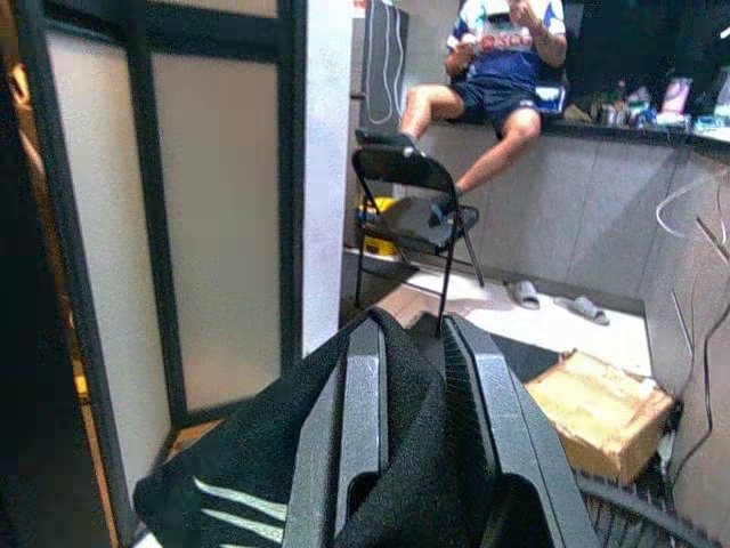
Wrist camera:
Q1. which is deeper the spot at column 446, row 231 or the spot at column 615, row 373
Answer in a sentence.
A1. As for the spot at column 446, row 231 and the spot at column 615, row 373, the farther away is the spot at column 446, row 231.

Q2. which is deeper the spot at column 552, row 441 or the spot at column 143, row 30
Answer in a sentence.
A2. As for the spot at column 552, row 441 and the spot at column 143, row 30, the farther away is the spot at column 143, row 30.

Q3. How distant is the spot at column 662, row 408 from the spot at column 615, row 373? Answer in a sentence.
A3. Between the spot at column 615, row 373 and the spot at column 662, row 408, the distance is 13.4 centimetres.

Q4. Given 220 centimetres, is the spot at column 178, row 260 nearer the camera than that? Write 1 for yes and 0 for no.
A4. 1

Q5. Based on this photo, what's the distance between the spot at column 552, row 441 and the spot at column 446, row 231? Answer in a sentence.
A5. Going straight from the spot at column 552, row 441 to the spot at column 446, row 231 covers 156.2 centimetres.

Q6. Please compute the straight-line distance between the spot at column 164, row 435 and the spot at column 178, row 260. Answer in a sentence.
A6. The real-world distance between the spot at column 164, row 435 and the spot at column 178, row 260 is approximately 42.8 centimetres.

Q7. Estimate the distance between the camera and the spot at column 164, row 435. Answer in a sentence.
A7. The z-distance from the camera to the spot at column 164, row 435 is 109.4 centimetres.

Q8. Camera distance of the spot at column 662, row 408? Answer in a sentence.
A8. The spot at column 662, row 408 lies at roughly 102.3 centimetres from the camera.

